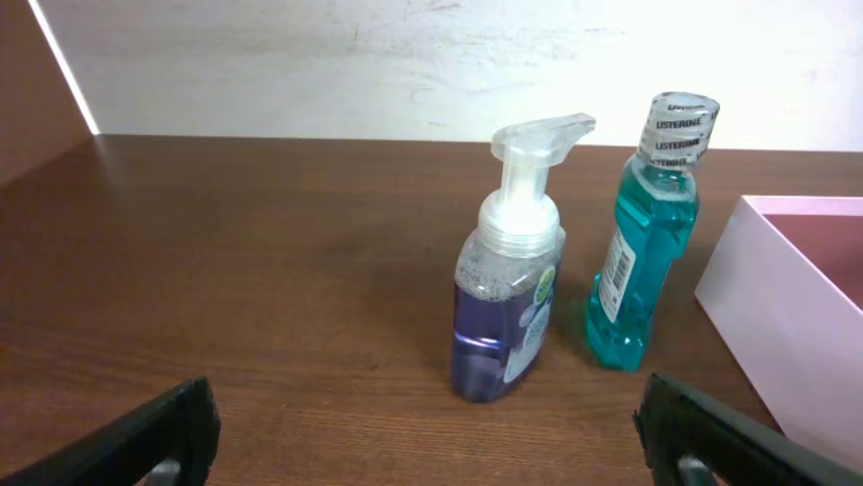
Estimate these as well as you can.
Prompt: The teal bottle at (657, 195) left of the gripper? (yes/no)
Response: no

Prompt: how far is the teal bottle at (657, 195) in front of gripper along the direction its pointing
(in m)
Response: 0.148 m from the fingertips.

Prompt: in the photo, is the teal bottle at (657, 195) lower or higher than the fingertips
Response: In the photo, the teal bottle at (657, 195) appears higher than the fingertips.

